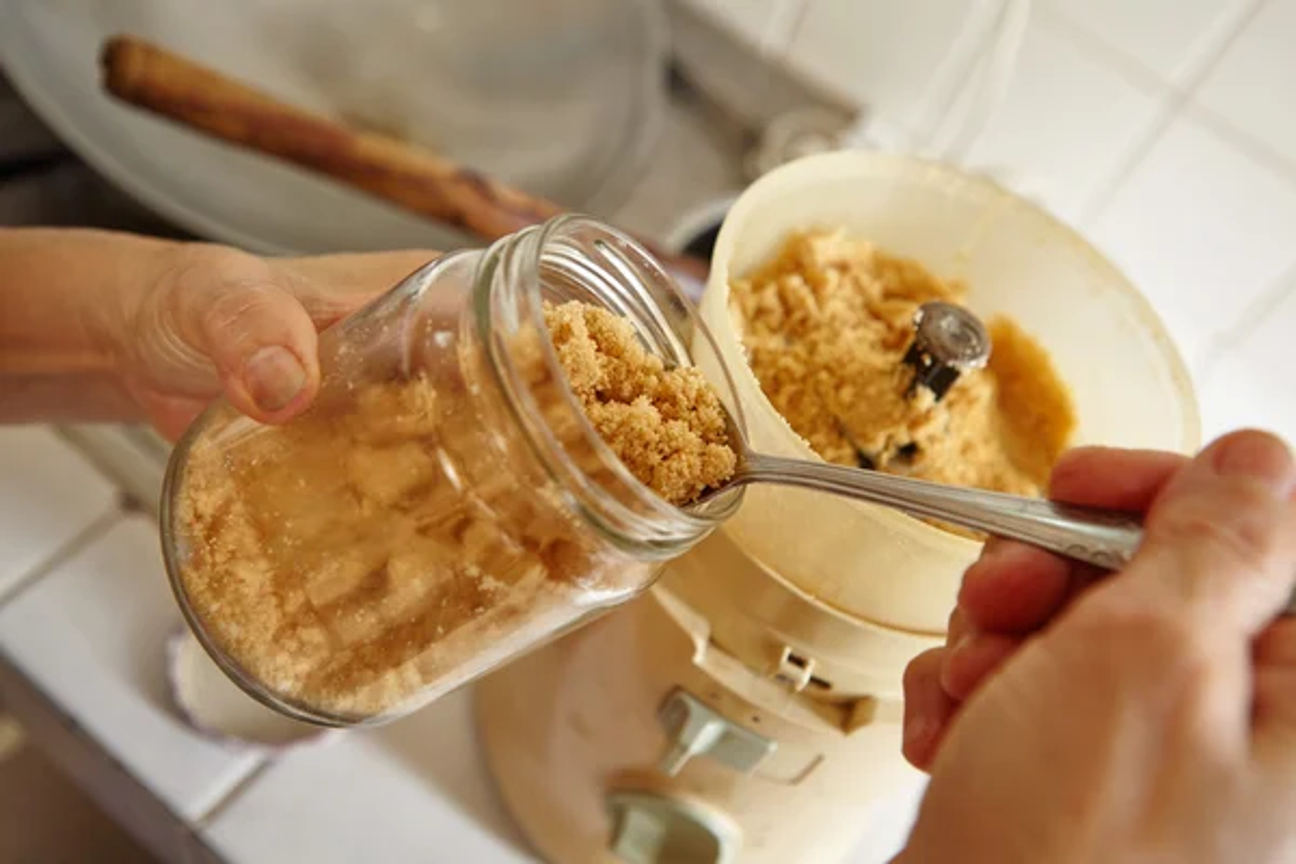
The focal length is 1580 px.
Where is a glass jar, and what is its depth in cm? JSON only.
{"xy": [430, 489], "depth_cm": 32.6}
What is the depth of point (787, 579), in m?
0.386
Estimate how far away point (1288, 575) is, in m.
0.282
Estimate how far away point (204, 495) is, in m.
0.357
